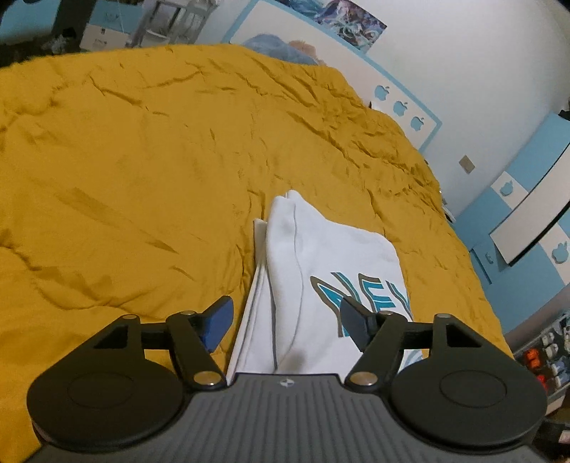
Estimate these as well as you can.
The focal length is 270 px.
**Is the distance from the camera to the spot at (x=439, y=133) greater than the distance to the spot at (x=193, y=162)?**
yes

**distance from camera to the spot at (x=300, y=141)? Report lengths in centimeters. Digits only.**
68

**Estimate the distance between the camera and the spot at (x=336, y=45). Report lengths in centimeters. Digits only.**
136

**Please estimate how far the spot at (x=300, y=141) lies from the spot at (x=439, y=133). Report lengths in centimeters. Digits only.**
154

